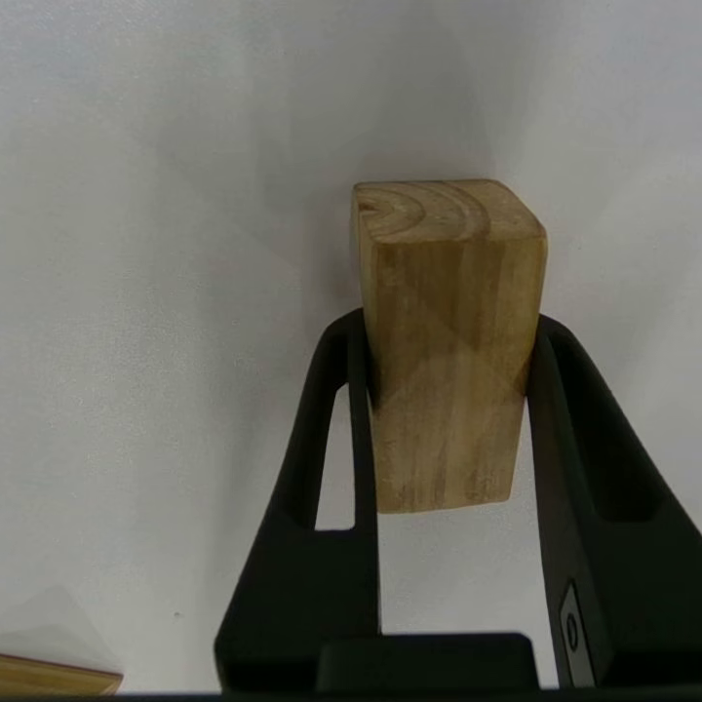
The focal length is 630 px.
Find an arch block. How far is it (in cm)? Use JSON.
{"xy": [450, 341], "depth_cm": 10.2}
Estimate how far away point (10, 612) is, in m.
0.17
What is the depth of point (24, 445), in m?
0.14
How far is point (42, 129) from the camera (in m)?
0.11
